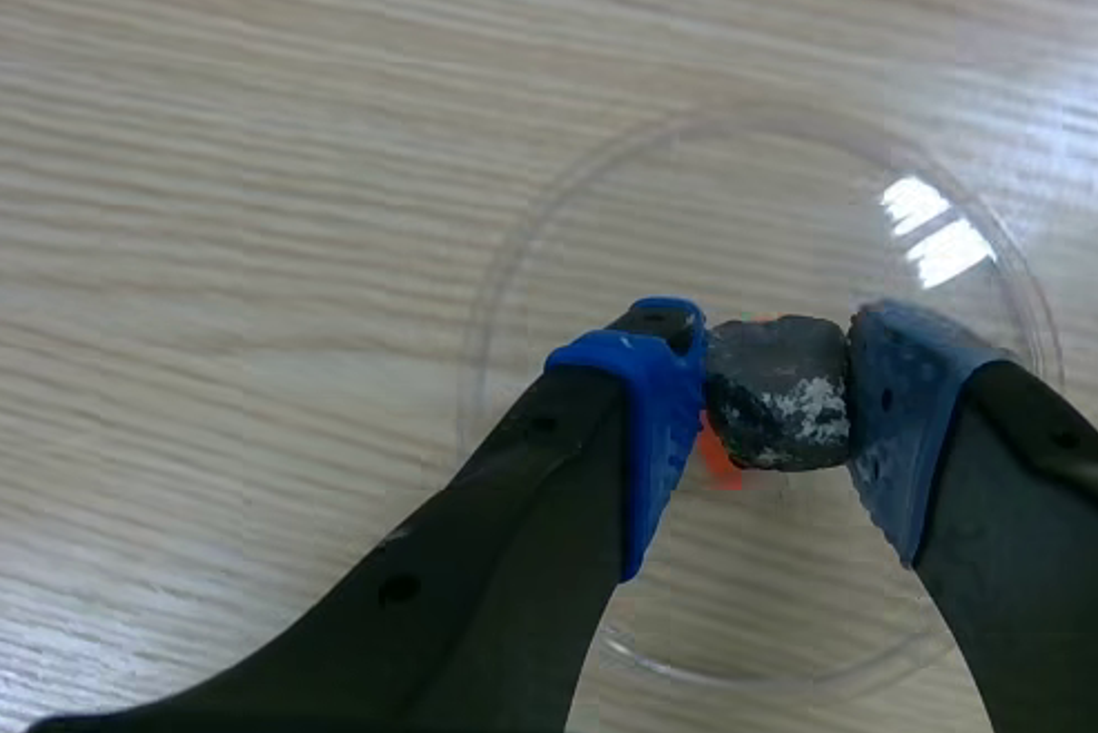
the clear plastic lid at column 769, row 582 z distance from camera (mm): 140
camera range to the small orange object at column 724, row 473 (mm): 141
